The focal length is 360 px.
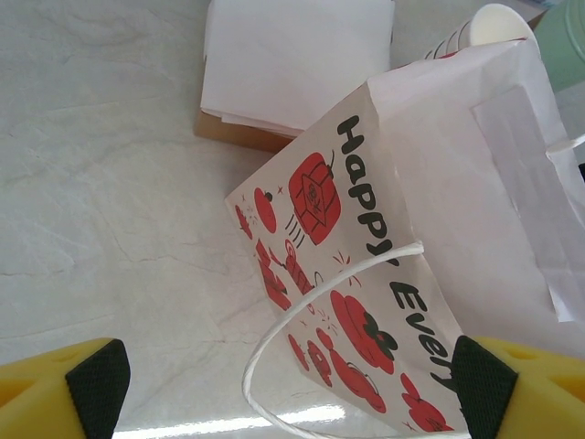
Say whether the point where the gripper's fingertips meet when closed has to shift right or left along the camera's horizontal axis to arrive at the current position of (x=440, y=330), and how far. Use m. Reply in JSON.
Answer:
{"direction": "right", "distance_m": 0.064}

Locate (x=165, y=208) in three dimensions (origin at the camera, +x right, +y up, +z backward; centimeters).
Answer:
(-12.2, 1.3, -35.9)

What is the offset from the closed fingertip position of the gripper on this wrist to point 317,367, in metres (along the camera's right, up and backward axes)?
(0.027, -0.098, -0.233)

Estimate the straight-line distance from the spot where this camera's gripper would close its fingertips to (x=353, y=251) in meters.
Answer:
0.100

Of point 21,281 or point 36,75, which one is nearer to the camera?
point 21,281

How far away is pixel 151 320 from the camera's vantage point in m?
0.340

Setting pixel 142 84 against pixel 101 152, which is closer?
pixel 101 152

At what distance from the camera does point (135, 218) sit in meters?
0.348

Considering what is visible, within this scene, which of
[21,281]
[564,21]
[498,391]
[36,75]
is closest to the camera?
[498,391]

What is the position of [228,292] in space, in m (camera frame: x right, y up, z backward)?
(-0.061, -0.074, -0.370)

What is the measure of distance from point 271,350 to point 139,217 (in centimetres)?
19.2

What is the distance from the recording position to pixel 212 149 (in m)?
0.385

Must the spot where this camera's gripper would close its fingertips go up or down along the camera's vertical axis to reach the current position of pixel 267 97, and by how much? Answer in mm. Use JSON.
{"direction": "up", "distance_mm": 154}

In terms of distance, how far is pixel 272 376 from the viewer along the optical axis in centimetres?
37.5

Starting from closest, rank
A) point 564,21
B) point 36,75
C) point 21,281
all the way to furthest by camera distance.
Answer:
1. point 21,281
2. point 36,75
3. point 564,21

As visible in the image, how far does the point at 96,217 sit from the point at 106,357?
28.9 centimetres

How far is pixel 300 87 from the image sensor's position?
1.190ft

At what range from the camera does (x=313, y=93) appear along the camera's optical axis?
0.367m

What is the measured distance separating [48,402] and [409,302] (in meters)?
0.138

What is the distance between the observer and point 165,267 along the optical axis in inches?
13.85

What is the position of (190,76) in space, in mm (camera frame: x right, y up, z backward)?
(-105, 156, -387)

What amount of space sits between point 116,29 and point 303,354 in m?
0.378

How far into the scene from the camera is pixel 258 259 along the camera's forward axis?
361 millimetres

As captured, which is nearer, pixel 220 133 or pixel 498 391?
pixel 498 391

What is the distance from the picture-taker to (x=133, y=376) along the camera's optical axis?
0.328 metres

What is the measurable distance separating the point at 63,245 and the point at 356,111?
0.297 m

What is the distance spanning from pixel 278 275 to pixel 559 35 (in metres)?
0.448
